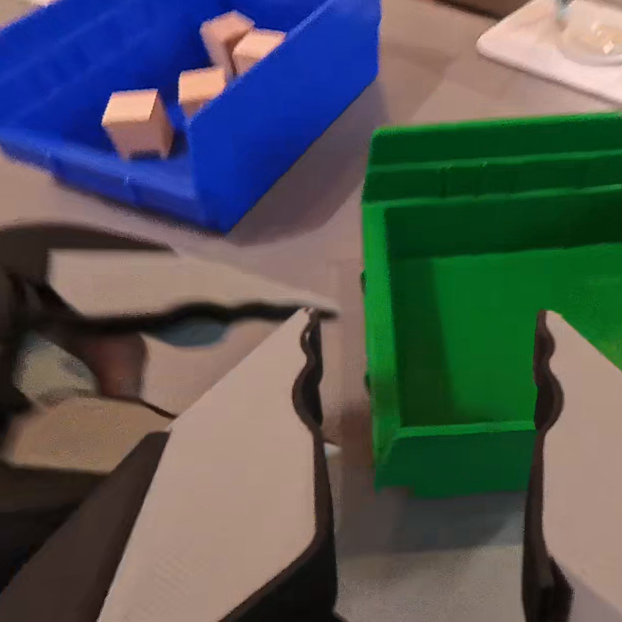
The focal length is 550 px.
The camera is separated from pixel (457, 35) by sixty-two centimetres.
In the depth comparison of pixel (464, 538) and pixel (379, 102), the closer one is pixel (464, 538).
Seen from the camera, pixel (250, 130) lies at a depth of forty-four centimetres.
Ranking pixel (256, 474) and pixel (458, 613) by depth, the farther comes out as pixel (458, 613).
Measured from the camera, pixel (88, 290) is twenty-two centimetres away.
